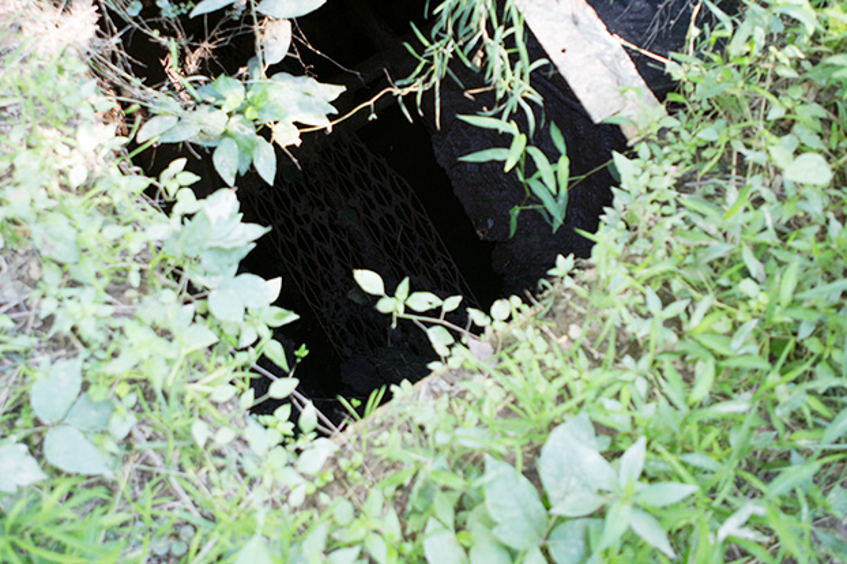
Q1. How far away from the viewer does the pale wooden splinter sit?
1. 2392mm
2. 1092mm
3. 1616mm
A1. 2

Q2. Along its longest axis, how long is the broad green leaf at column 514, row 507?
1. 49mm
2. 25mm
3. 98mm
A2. 3

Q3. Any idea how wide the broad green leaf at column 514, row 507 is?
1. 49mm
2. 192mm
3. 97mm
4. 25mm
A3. 1

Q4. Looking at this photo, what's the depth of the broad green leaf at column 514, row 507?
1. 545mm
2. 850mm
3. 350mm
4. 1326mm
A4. 2

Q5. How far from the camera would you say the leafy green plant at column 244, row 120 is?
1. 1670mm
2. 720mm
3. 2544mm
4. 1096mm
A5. 4

